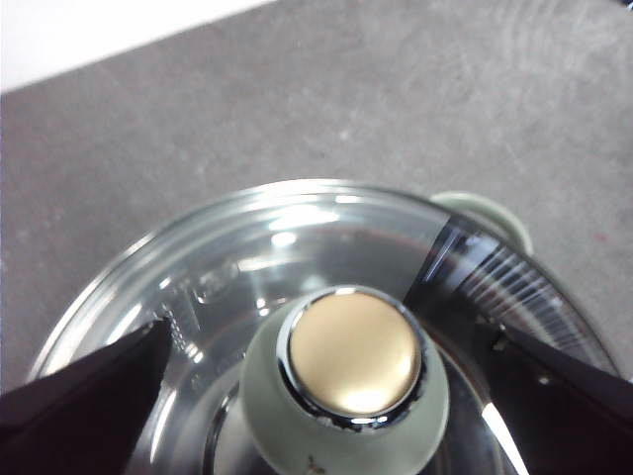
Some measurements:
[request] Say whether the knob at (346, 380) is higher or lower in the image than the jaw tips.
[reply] Lower
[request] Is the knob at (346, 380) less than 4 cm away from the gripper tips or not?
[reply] Yes
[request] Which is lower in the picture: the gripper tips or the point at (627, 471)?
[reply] The point at (627, 471)
